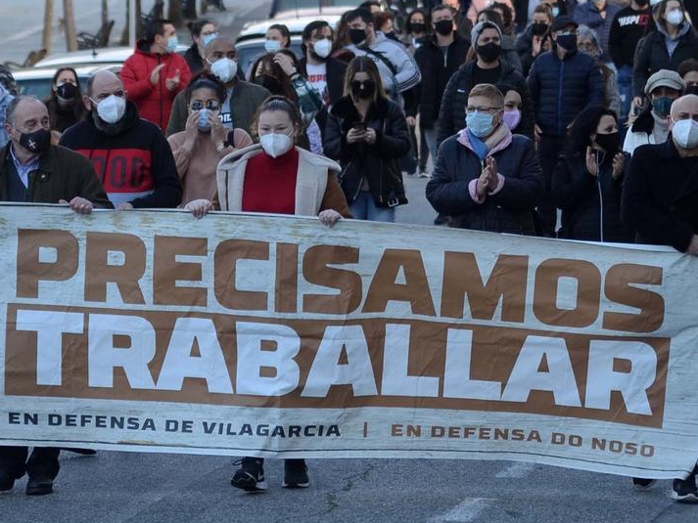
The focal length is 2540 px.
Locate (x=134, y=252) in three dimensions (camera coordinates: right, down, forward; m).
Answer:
(-0.89, -0.04, 10.49)

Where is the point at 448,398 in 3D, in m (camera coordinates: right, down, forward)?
(0.40, 0.55, 10.34)

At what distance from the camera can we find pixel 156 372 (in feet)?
34.0

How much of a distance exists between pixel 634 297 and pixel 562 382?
46 centimetres

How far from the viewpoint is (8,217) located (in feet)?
34.5

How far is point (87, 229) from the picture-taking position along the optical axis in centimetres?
1050

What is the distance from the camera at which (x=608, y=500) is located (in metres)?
10.5

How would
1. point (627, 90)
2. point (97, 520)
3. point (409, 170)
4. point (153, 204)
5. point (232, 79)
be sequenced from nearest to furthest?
point (97, 520)
point (153, 204)
point (232, 79)
point (409, 170)
point (627, 90)

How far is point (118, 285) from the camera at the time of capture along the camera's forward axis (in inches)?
412

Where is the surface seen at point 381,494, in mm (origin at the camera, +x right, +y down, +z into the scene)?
(133, 970, 10674)

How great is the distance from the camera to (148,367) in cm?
1037

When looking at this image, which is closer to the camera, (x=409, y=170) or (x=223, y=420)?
(x=223, y=420)

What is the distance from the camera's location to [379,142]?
14524 mm

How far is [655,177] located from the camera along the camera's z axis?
11258 mm

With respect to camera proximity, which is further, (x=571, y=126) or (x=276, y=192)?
(x=571, y=126)

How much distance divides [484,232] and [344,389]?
0.88 meters

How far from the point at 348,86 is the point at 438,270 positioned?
4.45 m

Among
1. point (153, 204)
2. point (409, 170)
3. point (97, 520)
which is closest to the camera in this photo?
point (97, 520)

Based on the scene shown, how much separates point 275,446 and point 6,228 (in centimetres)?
145

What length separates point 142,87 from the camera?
58.4 feet

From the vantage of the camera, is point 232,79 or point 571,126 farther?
point 232,79

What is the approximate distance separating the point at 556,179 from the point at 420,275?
3.58 m

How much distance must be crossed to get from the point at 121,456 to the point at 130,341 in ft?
4.92
